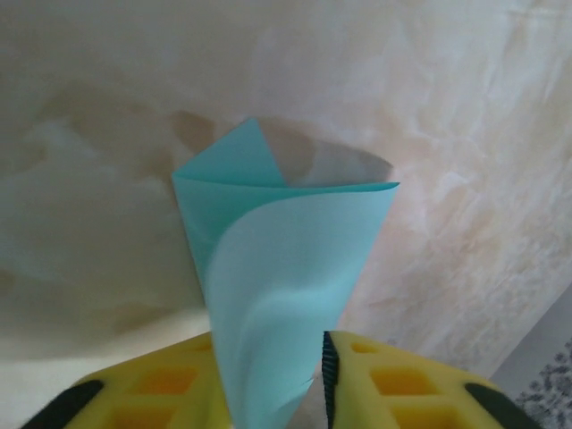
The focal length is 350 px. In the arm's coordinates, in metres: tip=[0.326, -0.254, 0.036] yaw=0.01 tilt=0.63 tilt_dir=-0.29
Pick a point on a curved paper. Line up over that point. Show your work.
Curved paper: at (286, 268)
Going straight down, the gripper lands at: (250, 304)
Offset right in the image ≈ 0.012 m
Offset up in the image ≈ 0.009 m
Image right, in the arm's axes = (cos(yaw), sin(yaw)) = (cos(0.01), sin(0.01)) = (1.000, 0.010)
Image up, in the arm's axes = (-sin(yaw), cos(yaw)) = (-0.010, 1.000)
Move = offset right · image right + offset up · image up = 0.012 · (1.000, 0.010) + 0.009 · (-0.010, 1.000) = (0.012, 0.009) m
New position = tip + move = (0.326, -0.254) + (0.012, 0.009) = (0.338, -0.245) m
Distance to move = √(0.012² + 0.009²) = 0.015 m
Lined up already (within 0.02 m)? 0.015 < 0.02, so yes
